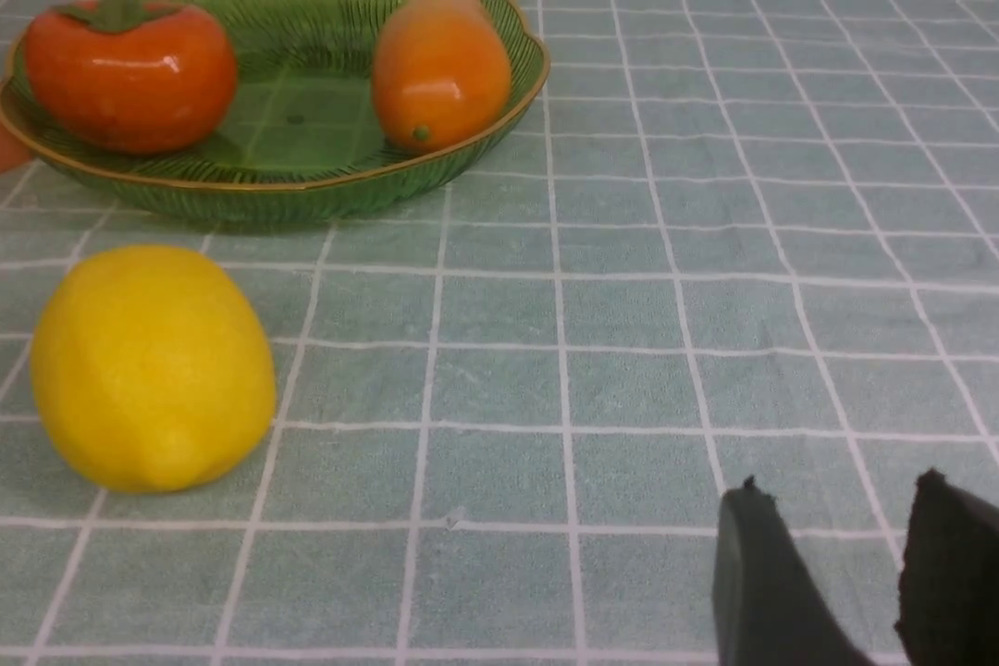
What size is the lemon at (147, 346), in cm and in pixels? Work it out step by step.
Physical span ≈ 7.6 cm
Edges: (129, 246), (173, 490)
Span in pixels = √((173 - 129)² + (490 - 246)²) = 248 px
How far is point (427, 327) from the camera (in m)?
0.321
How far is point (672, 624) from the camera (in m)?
0.234
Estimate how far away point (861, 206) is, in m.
0.392
